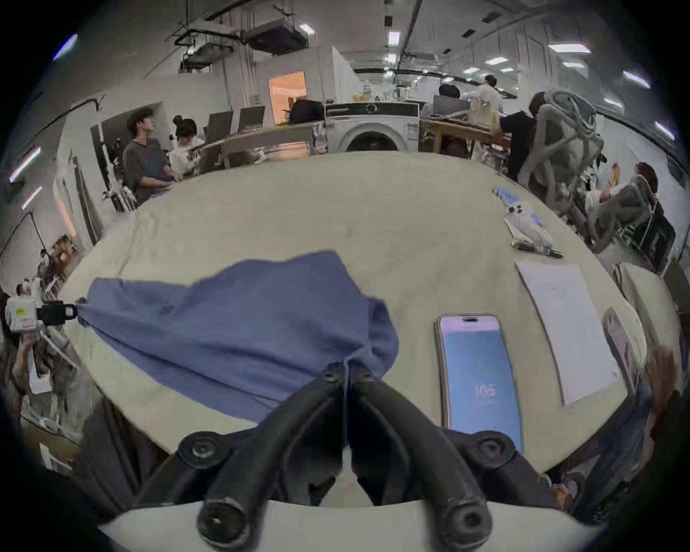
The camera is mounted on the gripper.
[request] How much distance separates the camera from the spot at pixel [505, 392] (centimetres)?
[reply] 11.8 centimetres
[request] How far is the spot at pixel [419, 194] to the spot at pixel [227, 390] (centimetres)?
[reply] 47.7 centimetres
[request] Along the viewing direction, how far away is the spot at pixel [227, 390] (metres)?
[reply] 0.137 metres
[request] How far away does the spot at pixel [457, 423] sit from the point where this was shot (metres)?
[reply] 0.111 metres
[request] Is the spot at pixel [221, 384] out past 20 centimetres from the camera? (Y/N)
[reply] N
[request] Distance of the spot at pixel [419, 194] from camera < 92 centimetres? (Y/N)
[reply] Y
